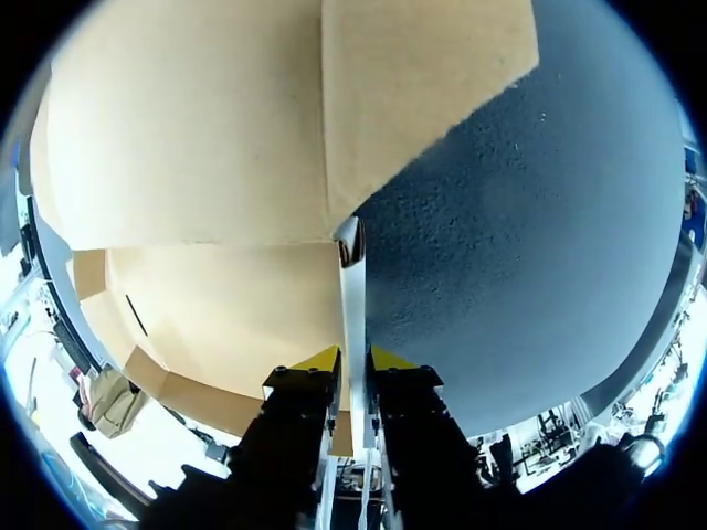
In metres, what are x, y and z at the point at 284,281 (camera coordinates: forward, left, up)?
(0.105, 0.033, -0.007)

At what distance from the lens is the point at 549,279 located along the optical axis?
0.09 meters

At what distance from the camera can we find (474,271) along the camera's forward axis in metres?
0.10

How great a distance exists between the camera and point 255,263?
0.10 metres

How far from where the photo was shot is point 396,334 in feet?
0.38

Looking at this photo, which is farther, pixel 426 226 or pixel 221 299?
pixel 221 299

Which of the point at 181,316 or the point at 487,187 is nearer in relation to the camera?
the point at 487,187

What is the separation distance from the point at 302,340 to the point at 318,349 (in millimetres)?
10

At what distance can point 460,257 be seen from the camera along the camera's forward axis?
9.3cm

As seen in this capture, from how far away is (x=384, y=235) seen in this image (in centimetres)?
9.1

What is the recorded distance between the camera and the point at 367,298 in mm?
105

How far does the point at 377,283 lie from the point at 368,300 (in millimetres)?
10

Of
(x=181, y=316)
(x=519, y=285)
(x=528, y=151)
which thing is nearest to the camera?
(x=528, y=151)

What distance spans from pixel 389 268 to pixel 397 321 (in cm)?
3.0

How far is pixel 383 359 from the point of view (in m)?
0.09

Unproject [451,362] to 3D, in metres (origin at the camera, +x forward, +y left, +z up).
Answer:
(0.124, -0.058, -0.059)

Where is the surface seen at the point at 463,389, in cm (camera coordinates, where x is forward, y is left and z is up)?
(13.9, -7.8, -9.0)

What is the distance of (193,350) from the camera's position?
0.13 metres

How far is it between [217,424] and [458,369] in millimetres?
173

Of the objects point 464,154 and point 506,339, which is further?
point 506,339

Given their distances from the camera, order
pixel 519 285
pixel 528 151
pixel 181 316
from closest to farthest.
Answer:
pixel 528 151, pixel 519 285, pixel 181 316

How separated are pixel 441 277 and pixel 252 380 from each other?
0.14m

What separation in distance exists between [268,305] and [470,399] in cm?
16.4
